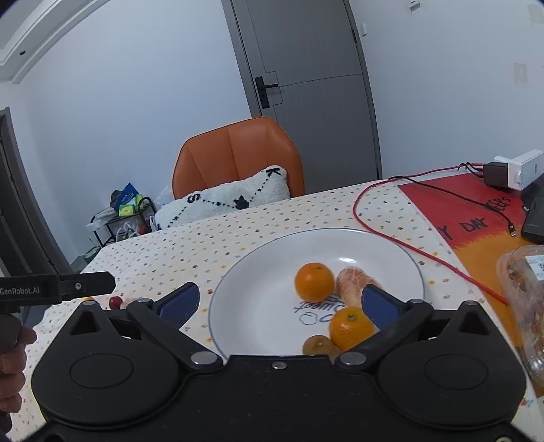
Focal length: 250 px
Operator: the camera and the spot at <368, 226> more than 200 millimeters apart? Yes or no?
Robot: Yes.
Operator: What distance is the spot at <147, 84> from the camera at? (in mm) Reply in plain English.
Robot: The depth of the spot at <147, 84> is 1528 millimeters.
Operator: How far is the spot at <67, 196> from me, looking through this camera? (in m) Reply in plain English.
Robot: The spot at <67, 196> appears at a camera distance of 1.909 meters.
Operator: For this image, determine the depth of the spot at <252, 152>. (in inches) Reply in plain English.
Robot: Relative to the camera, the spot at <252, 152> sits at a depth of 35.8 inches.
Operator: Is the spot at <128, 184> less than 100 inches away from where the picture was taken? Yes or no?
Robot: Yes.
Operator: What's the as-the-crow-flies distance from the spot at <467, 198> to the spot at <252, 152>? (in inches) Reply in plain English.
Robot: From the spot at <467, 198> to the spot at <252, 152> it is 29.0 inches.
